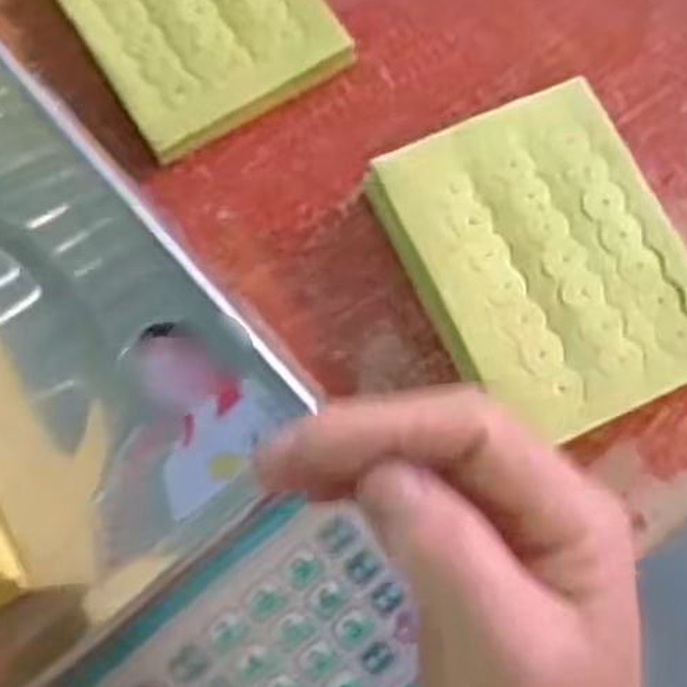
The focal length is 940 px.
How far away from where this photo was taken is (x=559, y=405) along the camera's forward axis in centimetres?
41.2

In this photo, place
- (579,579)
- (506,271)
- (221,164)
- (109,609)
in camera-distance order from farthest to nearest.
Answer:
1. (221,164)
2. (506,271)
3. (109,609)
4. (579,579)

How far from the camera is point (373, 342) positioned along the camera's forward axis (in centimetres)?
45.5

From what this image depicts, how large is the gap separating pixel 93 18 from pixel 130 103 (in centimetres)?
5.6

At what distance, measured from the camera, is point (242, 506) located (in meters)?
0.34

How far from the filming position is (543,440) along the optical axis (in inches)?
16.04

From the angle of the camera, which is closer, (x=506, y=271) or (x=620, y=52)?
(x=506, y=271)

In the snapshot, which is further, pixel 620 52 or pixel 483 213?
pixel 620 52

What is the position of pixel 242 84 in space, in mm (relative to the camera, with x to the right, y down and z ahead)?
(-51, -132, 487)

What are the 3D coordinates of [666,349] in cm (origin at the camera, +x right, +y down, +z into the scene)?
(14.7, 0.3, 41.7)

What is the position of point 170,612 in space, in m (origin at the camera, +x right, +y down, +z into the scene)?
(-0.062, 0.097, 0.339)

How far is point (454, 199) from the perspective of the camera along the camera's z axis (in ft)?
1.46

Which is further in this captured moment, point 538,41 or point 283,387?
point 538,41

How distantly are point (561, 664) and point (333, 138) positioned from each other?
33.6cm

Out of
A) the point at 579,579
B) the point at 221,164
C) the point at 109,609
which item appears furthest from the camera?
the point at 221,164

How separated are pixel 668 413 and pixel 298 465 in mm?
260

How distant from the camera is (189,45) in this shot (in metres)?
0.49

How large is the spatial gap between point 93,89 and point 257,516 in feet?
0.88

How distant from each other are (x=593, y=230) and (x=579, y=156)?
1.48 inches

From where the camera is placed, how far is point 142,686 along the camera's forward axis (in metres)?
0.34

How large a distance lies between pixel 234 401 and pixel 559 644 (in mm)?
163

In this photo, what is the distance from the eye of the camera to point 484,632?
21.6 centimetres

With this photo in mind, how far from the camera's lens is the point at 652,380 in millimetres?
414
